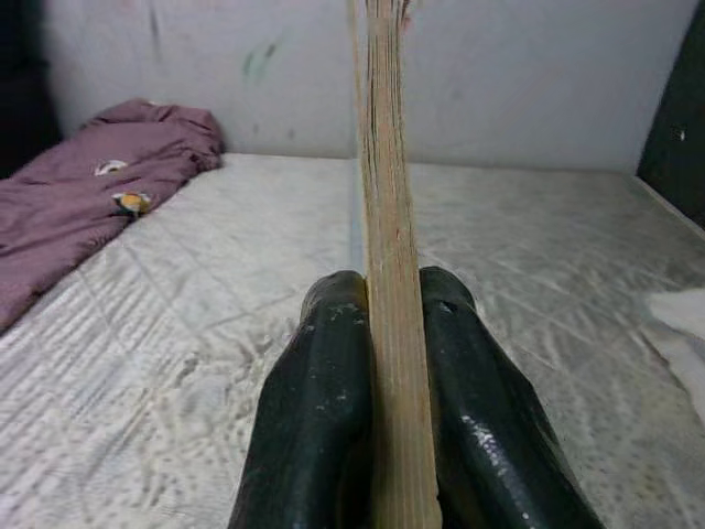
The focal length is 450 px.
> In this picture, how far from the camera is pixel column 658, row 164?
approximately 1.157 metres
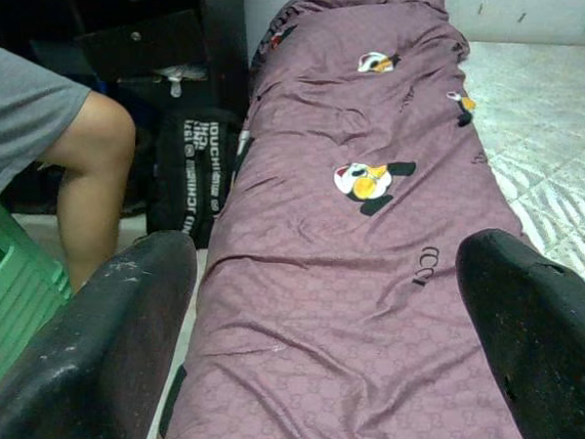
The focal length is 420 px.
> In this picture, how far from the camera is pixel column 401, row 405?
approximately 0.405 metres
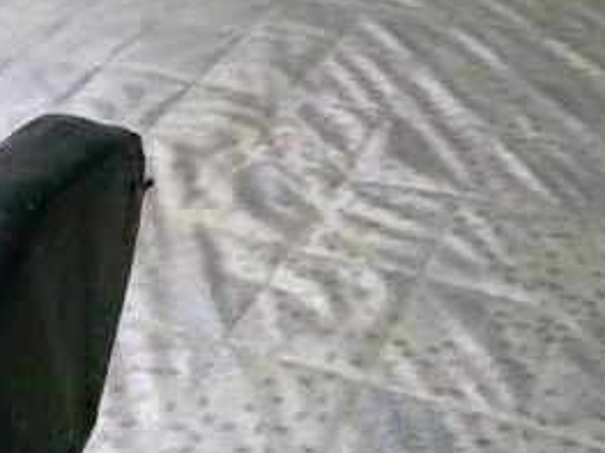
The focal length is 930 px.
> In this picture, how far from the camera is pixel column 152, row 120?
approximately 0.822 metres
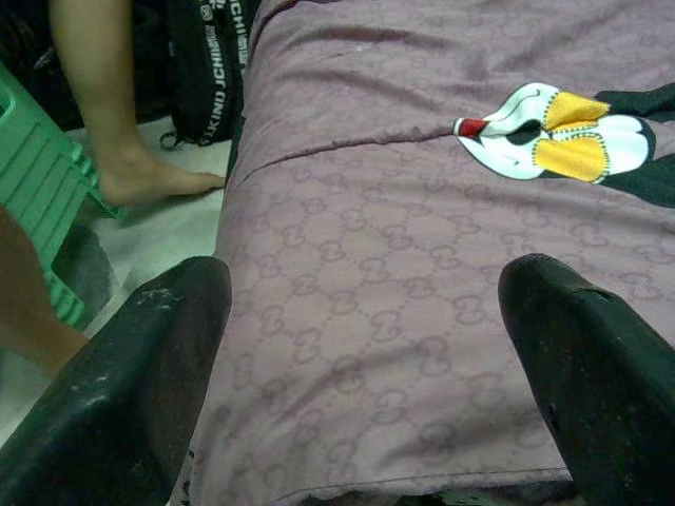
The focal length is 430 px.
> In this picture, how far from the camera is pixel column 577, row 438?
approximately 0.072 metres
